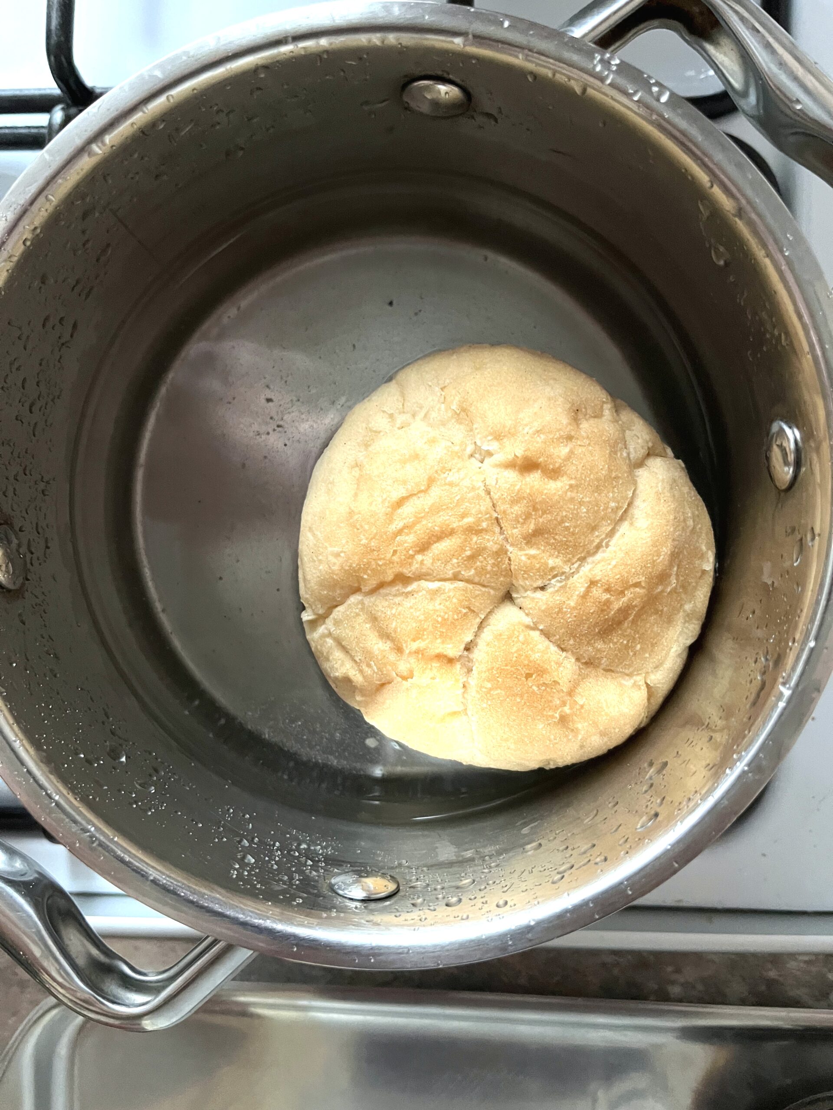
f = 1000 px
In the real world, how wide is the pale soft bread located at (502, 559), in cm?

about 10.4 centimetres

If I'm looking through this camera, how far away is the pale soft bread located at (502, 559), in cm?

about 24.3 centimetres

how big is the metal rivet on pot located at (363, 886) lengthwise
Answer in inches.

about 0.6 inches

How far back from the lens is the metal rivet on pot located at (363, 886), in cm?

about 23.2 centimetres

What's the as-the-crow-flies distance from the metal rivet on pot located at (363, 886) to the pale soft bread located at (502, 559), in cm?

about 8.3 centimetres

